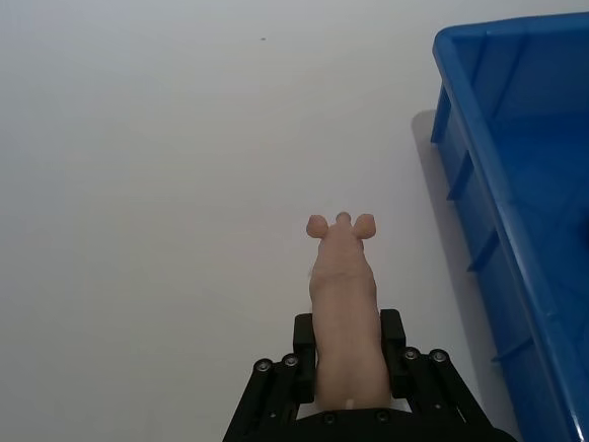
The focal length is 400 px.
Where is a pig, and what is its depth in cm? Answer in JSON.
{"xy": [352, 380], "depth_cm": 14.6}
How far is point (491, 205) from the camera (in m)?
0.151
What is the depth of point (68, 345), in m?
0.196
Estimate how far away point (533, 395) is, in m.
0.151
